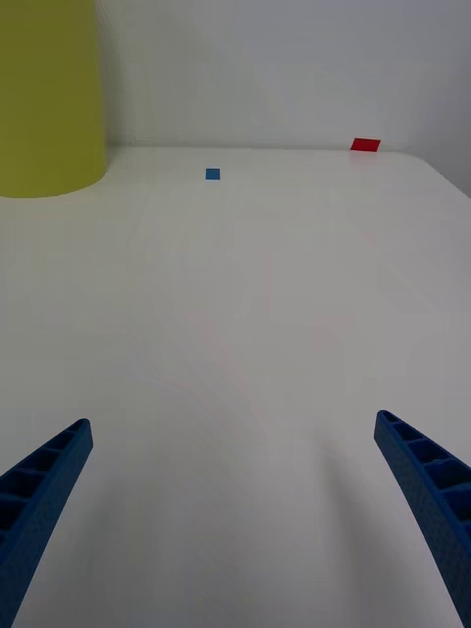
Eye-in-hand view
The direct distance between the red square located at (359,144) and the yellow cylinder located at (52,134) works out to 0.45 meters.
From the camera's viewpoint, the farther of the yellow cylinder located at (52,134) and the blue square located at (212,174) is the blue square.
